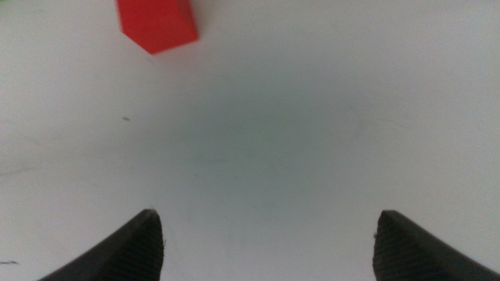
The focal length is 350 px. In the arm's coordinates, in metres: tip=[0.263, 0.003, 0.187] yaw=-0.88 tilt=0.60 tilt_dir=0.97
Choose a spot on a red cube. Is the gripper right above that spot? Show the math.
Red cube: pixel (156, 23)
Going straight down, the gripper lands at: (297, 229)
Offset right in the picture ≈ -0.107 m
Offset up in the picture ≈ 0.165 m
Picture right, in the arm's axes = (cos(yaw), sin(yaw)) = (cos(-0.88), sin(-0.88)) = (0.637, -0.771)
Picture up, in the arm's axes = (-sin(yaw), cos(yaw)) = (0.771, 0.637)
Move = offset right × picture right + offset up × picture up = -0.107 × (0.637, -0.771) + 0.165 × (0.771, 0.637) = (0.059, 0.188) m
Target = tip + move = (0.263, 0.003) + (0.059, 0.188) = (0.322, 0.191) m
Length of the move = √(0.059² + 0.188²) = 0.197 m
Lined up (within 0.02 m)? 0.197 ≥ 0.02, so no
